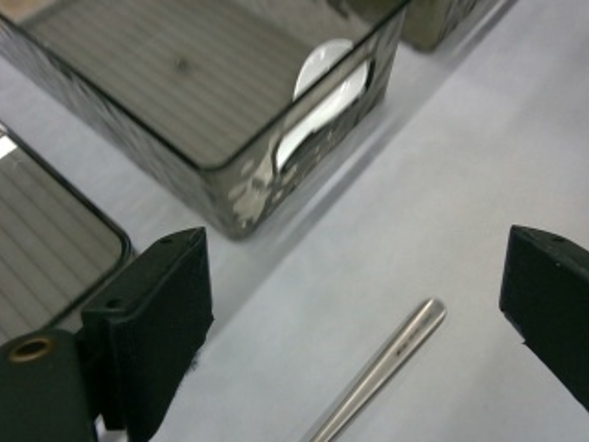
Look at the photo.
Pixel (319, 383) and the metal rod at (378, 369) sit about 3.0 centimetres from each other.
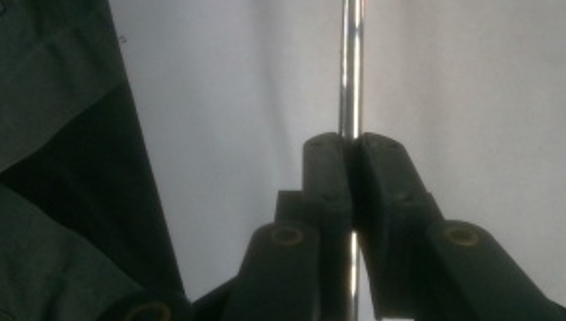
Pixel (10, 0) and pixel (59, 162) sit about 8.1 centimetres from each other.
